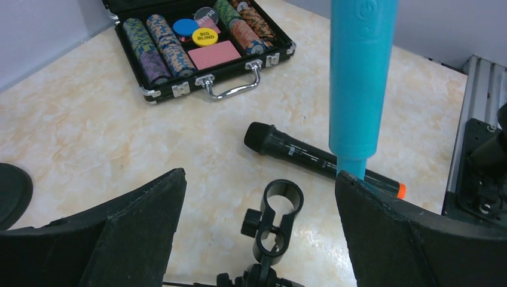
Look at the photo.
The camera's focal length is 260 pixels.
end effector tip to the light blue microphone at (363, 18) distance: 3.9 in.
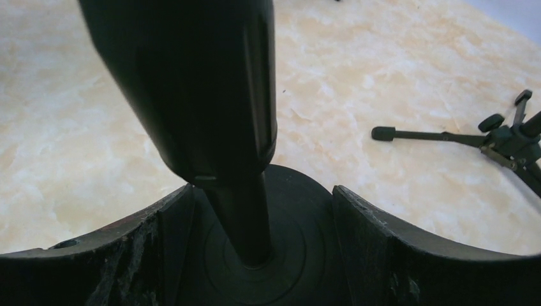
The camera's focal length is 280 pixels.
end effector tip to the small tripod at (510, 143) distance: 9.6 in.
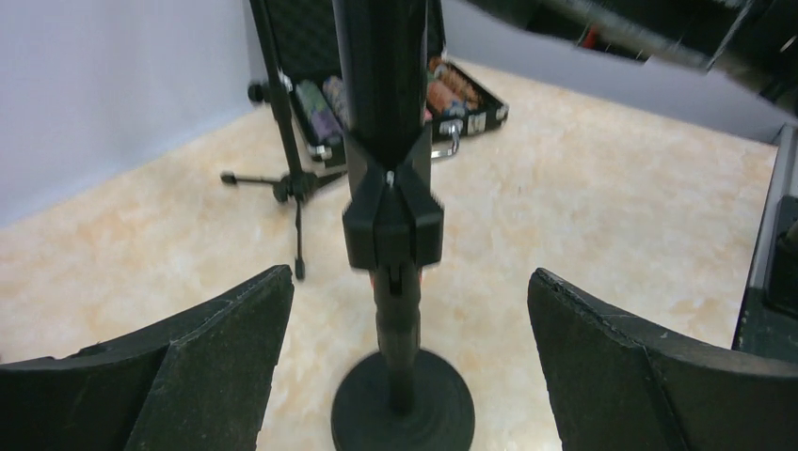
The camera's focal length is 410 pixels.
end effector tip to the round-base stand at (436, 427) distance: 7.8 in.
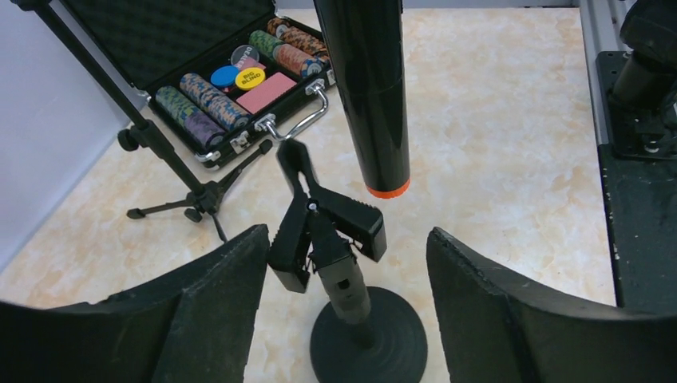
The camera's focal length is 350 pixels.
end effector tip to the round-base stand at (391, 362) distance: 8.2 in.
